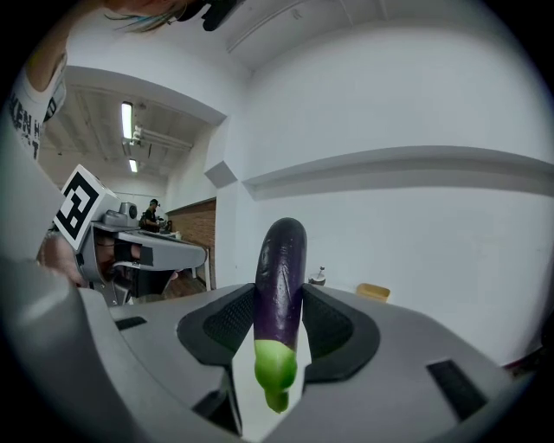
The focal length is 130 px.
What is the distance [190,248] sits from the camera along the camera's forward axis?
135 mm

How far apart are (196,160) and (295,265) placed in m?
3.06

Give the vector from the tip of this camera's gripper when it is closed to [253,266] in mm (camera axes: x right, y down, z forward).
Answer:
(-243, 406, 1114)

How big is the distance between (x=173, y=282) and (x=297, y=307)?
124.25 inches

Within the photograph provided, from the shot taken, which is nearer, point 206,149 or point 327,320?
point 327,320

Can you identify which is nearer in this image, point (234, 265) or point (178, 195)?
point (234, 265)

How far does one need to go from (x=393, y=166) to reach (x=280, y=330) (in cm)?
90.3

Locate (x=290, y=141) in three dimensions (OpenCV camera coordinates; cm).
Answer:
(8.1, -54.5, 82.1)

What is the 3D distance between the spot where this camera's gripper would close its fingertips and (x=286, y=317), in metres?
0.03

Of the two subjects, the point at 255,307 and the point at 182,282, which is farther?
the point at 182,282

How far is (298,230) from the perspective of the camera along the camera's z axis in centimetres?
12.6

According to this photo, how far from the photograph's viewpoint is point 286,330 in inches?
3.26

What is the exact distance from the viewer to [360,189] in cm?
69.1

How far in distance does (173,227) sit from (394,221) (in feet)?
18.61

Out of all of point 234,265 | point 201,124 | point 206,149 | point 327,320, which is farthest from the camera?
point 201,124

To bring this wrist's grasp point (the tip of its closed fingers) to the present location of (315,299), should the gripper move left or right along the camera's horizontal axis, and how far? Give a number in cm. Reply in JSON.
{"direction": "right", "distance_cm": 3.3}

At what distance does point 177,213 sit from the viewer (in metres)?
3.56

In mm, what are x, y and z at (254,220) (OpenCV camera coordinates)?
(-230, 1, 1244)

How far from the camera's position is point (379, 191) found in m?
0.62

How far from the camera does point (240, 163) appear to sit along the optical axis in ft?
3.70

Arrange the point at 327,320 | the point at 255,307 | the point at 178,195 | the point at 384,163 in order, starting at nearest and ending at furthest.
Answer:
the point at 327,320, the point at 255,307, the point at 384,163, the point at 178,195

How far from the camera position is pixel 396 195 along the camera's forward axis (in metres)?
0.57

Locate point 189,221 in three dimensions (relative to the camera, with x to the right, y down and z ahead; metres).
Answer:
(-2.103, 0.024, 2.713)

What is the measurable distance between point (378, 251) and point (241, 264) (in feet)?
3.49

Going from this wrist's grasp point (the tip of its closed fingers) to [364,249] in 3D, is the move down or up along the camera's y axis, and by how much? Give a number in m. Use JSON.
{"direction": "down", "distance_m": 0.117}

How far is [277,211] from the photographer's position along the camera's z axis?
107.8cm

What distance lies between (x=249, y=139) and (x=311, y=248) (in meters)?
1.10
